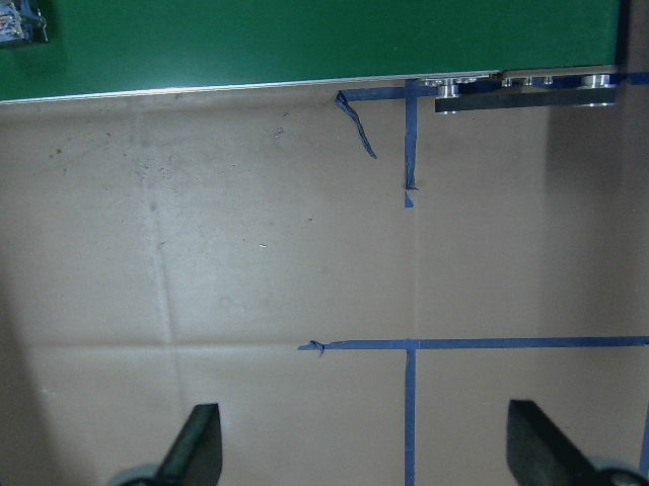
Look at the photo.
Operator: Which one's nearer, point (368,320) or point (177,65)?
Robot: Point (177,65).
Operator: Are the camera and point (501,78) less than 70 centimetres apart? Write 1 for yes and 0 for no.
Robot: 1
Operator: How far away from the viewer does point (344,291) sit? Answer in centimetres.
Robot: ~46.1 centimetres.
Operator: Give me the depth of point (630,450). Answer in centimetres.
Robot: ~48.0 centimetres.
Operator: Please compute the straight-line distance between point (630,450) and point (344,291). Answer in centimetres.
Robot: ~33.9 centimetres.
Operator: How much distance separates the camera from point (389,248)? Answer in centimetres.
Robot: ~44.6 centimetres.
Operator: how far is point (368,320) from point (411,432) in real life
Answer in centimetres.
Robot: ~13.4 centimetres.
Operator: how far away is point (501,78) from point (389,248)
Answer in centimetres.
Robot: ~17.8 centimetres.
